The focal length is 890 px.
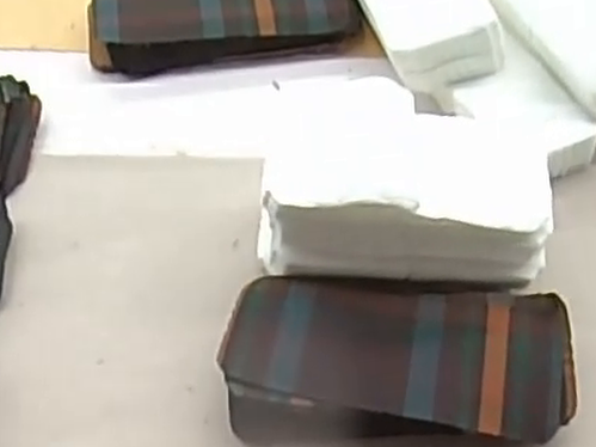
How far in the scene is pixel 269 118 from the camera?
1.873 ft

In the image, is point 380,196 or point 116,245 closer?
point 380,196

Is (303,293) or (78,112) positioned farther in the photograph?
(78,112)

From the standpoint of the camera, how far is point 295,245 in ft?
1.501

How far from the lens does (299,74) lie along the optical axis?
1.942ft

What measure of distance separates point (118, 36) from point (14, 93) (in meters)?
0.074

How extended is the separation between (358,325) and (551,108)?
202 mm

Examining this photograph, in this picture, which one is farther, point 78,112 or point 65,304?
point 78,112

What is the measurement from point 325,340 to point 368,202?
2.87 inches

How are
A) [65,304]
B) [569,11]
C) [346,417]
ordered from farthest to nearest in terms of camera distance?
1. [569,11]
2. [65,304]
3. [346,417]

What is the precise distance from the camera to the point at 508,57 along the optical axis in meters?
0.580

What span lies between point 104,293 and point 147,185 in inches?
3.06

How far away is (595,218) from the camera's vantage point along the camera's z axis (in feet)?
1.715

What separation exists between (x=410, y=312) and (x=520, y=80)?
19.5cm

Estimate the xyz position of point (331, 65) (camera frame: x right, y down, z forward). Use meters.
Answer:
(0.022, -0.106, 0.595)

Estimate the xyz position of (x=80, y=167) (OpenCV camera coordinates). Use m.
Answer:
(-0.129, -0.033, 0.545)

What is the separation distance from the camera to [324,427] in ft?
1.397

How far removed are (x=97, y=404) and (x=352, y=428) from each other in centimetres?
12.9

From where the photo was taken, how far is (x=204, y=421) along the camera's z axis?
1.470 feet

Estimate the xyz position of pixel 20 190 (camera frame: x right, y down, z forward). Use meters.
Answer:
(-0.159, -0.019, 0.529)

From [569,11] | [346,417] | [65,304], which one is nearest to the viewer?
[346,417]

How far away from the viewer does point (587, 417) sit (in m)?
0.445

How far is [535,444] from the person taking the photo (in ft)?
1.385
